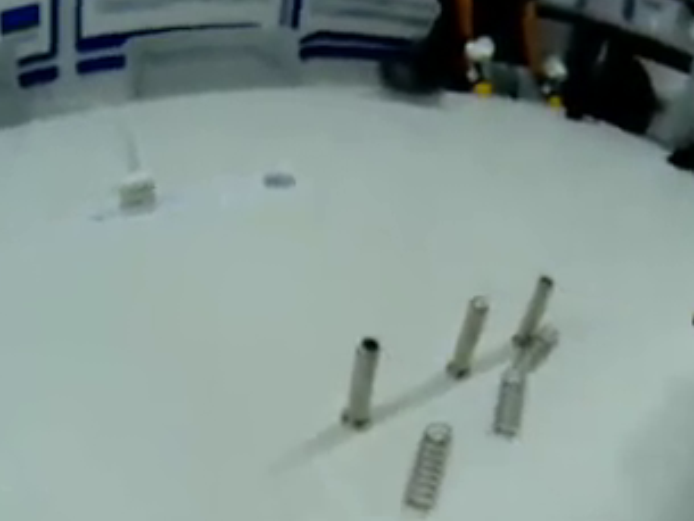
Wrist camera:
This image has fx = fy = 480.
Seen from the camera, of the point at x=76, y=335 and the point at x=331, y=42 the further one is the point at x=331, y=42.
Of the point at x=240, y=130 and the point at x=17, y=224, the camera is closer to the point at x=17, y=224.
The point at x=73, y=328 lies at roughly 305 millimetres from the camera.
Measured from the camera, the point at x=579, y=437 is 267 millimetres away.
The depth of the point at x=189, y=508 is 202 millimetres.
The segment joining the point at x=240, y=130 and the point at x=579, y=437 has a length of 666 millimetres.
